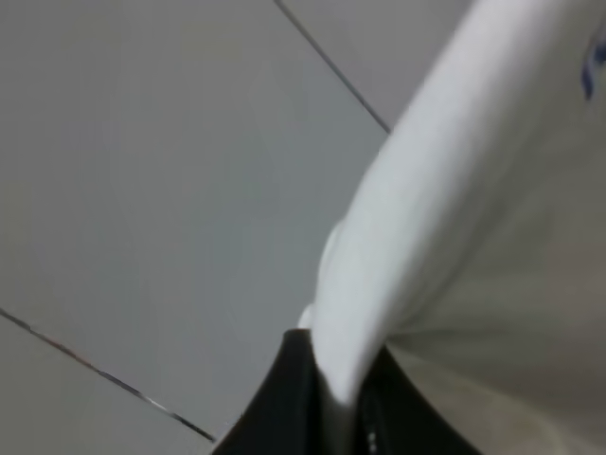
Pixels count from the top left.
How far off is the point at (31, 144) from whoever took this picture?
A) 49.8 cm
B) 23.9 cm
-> A
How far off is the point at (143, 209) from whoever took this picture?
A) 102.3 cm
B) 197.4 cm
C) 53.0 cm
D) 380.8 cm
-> C
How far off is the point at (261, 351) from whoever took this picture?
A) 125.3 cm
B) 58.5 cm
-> B
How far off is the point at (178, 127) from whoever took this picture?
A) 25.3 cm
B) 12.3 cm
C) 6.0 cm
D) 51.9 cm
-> D
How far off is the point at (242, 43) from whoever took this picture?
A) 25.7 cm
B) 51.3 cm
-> B
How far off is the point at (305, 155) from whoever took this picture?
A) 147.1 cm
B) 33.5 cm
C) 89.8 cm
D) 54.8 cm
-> D
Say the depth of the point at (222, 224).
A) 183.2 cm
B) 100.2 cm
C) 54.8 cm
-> C
